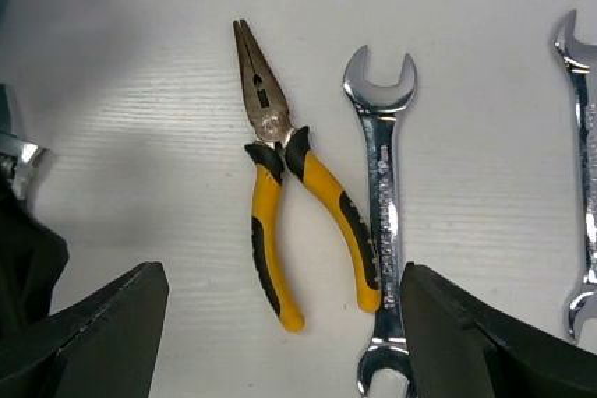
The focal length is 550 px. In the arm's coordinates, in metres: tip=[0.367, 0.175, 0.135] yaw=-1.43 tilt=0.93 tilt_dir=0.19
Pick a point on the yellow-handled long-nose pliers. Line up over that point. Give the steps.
Yellow-handled long-nose pliers: pixel (279, 141)
Spot straight below the gripper: (301, 259)
Error right in the picture: about -0.010 m
Error up in the picture: about 0.059 m
Picture right, in the arm's axes = (cos(yaw), sin(yaw)) = (cos(-1.43), sin(-1.43)) = (0.140, -0.990)
Picture up, in the arm's axes = (-sin(yaw), cos(yaw)) = (0.990, 0.140)
Move = error right * picture right + error up * picture up = -0.010 * (0.140, -0.990) + 0.059 * (0.990, 0.140) = (0.057, 0.018) m
Target = tip + move = (0.367, 0.175) + (0.057, 0.018) = (0.424, 0.193) m
Distance to move = sqrt(0.057^2 + 0.018^2) = 0.060 m
Lined up to begin with (within 0.02 m)? 0.060 >= 0.02, so no
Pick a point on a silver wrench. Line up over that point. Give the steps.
Silver wrench: pixel (378, 106)
Spot straight below the gripper: (301, 259)
Error right in the picture: about 0.040 m
Error up in the picture: about 0.077 m
Picture right, in the arm's axes = (cos(yaw), sin(yaw)) = (cos(-1.43), sin(-1.43)) = (0.140, -0.990)
Picture up, in the arm's axes = (-sin(yaw), cos(yaw)) = (0.990, 0.140)
Move = error right * picture right + error up * picture up = 0.040 * (0.140, -0.990) + 0.077 * (0.990, 0.140) = (0.082, -0.029) m
Target = tip + move = (0.367, 0.175) + (0.082, -0.029) = (0.449, 0.146) m
Distance to move = sqrt(0.082^2 + (-0.029)^2) = 0.087 m
Lined up to begin with (within 0.02 m)? 0.087 >= 0.02, so no
